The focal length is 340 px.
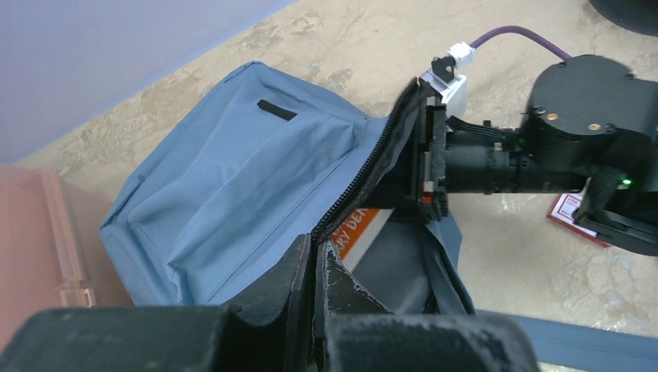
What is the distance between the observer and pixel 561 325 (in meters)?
0.37

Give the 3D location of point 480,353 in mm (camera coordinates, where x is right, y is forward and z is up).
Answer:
(14, 31, -15)

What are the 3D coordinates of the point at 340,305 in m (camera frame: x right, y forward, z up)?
(0.002, 0.075, -0.027)

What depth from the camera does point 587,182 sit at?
251mm

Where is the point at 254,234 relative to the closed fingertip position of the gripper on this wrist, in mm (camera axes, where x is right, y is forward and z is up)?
(-78, 219, -27)

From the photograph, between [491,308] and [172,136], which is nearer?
[491,308]

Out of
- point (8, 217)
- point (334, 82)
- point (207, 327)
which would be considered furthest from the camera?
point (334, 82)

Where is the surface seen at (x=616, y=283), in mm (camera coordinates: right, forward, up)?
(317, 370, -107)

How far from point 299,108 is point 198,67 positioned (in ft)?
0.88

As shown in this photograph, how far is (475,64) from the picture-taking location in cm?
47.9

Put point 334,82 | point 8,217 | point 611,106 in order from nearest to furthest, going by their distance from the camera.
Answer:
point 611,106 < point 8,217 < point 334,82

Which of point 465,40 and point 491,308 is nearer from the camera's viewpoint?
point 491,308

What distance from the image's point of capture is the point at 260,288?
0.09m

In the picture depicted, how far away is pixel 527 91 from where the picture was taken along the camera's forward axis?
0.45 metres

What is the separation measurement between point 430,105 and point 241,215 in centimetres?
22.4

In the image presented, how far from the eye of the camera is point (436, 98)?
0.29 m

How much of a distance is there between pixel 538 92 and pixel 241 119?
33.3cm

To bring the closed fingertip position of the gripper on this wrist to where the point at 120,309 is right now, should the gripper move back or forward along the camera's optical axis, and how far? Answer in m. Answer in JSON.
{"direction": "back", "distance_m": 0.115}

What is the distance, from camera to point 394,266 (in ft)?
1.22

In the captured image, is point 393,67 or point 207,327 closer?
point 207,327

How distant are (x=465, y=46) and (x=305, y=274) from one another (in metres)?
0.30

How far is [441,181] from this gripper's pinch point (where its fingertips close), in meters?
0.16

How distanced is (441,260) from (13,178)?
1.613ft

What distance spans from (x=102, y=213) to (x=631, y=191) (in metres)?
0.59

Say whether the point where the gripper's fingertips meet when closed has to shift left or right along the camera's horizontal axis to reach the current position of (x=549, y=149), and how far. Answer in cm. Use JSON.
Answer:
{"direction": "right", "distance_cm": 15.0}

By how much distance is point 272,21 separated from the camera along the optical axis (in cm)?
57.7

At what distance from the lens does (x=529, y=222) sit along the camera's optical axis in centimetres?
40.5
